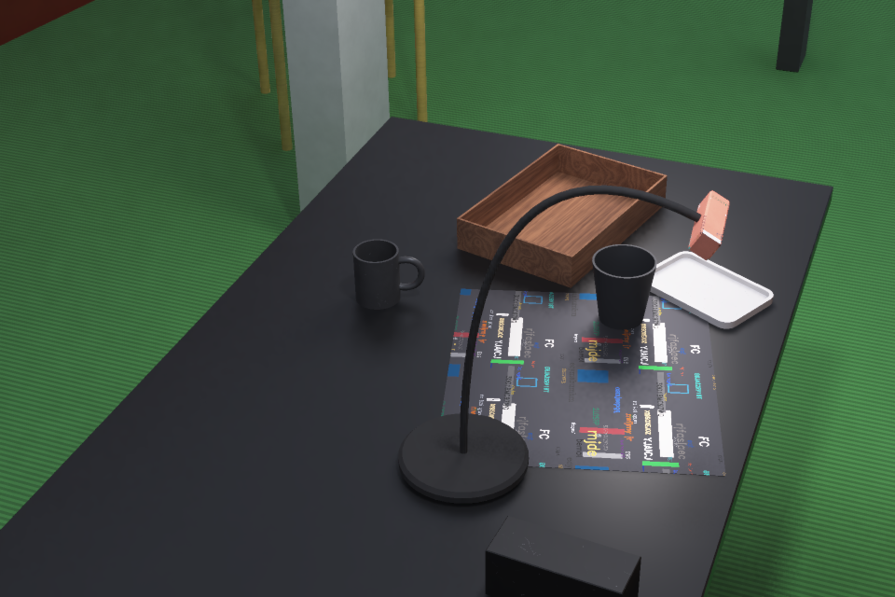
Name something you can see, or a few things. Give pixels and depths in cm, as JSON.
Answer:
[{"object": "bin", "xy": [564, 224], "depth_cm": 217.2}, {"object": "cup", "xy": [623, 284], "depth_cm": 187.6}]

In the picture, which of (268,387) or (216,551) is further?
(268,387)

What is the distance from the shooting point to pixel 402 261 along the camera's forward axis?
1969mm

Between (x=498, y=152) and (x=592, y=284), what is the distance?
44.1 centimetres

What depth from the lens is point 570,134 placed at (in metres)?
3.799

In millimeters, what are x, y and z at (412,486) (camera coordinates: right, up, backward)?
(-42, -225, -1652)

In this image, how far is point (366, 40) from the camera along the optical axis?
3144mm

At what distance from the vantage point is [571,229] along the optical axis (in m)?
2.157

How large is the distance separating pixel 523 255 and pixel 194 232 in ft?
5.020

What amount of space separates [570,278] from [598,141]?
1807mm

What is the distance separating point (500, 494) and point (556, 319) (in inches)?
15.28

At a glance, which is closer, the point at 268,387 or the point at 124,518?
the point at 124,518

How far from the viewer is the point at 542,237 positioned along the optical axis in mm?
2140

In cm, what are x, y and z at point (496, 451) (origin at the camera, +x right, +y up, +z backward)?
(6.0, -18.6, -168.8)

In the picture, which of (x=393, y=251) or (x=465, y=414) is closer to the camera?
(x=465, y=414)

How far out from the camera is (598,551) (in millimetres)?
1471

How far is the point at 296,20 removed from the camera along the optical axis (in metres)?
3.016

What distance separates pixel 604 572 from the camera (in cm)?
144.5
